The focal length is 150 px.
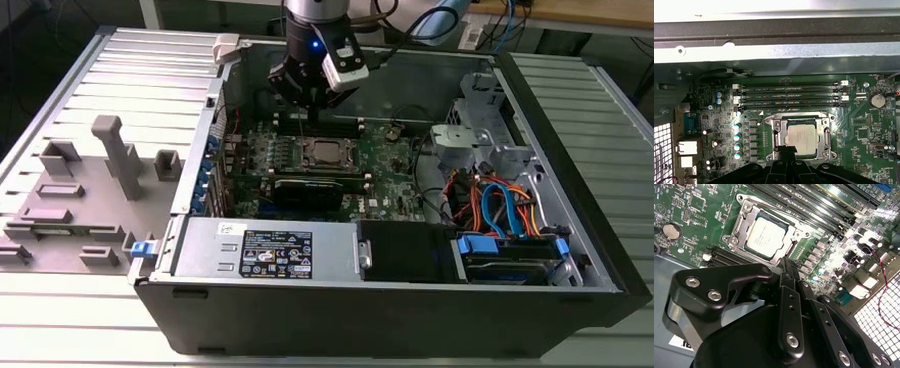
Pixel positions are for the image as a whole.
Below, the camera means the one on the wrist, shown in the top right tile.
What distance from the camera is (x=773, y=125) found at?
216 millimetres

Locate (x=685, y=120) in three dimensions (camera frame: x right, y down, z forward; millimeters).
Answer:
(-125, 36, 208)

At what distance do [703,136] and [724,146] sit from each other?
32 mm

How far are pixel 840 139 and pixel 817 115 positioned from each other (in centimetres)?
5.0

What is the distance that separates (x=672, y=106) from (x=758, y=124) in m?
0.109

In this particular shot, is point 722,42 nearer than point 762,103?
Yes

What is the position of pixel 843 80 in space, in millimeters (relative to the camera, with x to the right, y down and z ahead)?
(90, -18, 206)

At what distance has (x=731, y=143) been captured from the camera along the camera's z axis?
220 millimetres

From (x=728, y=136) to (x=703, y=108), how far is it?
55 mm

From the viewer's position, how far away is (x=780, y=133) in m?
0.213

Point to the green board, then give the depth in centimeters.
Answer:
[861, 126], 22.3 centimeters

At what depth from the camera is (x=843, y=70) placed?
0.182 metres

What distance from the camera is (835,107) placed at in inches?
8.71

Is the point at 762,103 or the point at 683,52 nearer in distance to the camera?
the point at 683,52

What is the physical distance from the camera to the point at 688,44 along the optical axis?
71 millimetres

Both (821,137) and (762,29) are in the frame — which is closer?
(762,29)

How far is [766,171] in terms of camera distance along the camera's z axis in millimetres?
106

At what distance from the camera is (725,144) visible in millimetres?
220
